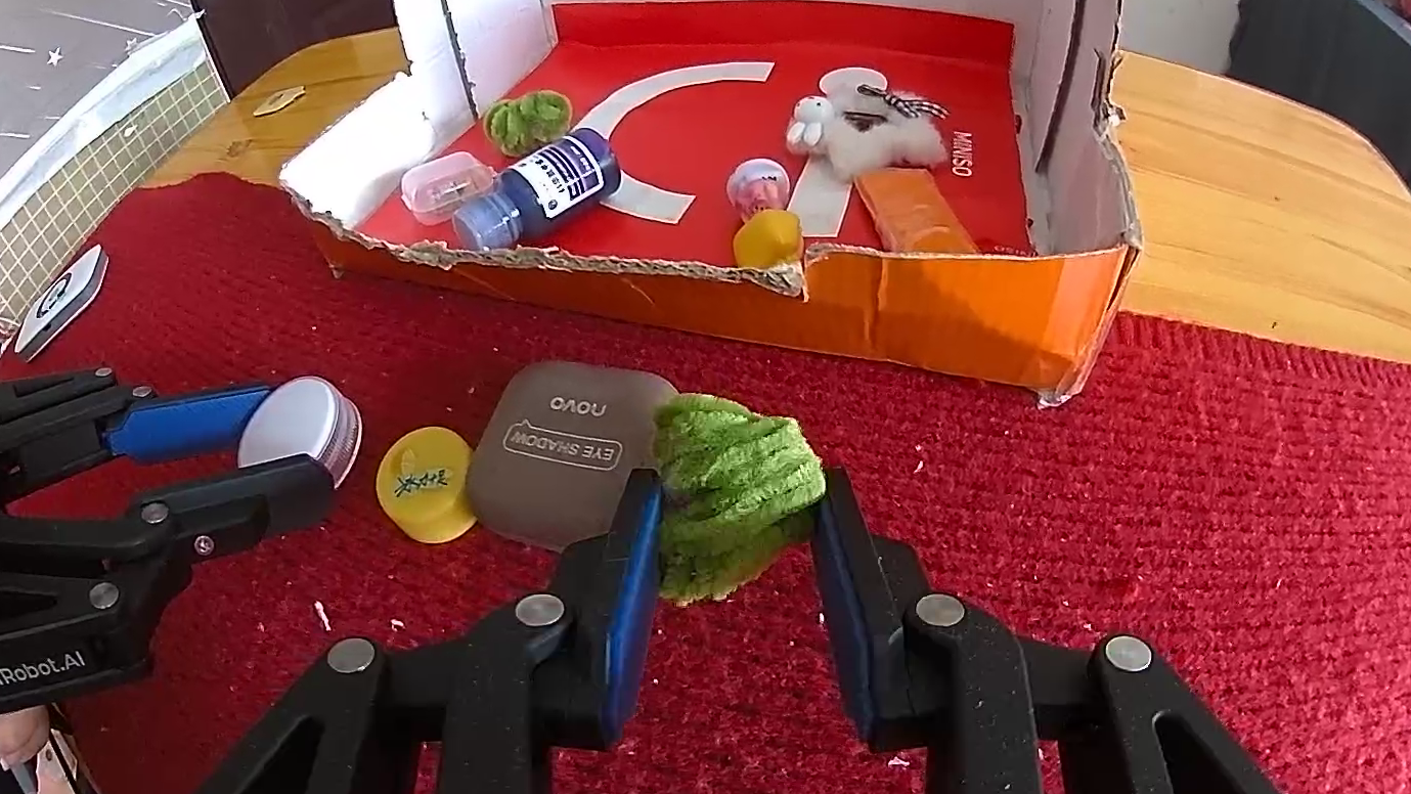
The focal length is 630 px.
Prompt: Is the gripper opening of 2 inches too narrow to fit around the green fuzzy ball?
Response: no

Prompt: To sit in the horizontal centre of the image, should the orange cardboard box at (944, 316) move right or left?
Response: left

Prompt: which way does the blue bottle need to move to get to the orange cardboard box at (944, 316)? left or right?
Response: right

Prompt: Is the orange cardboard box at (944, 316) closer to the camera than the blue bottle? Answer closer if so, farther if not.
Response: closer

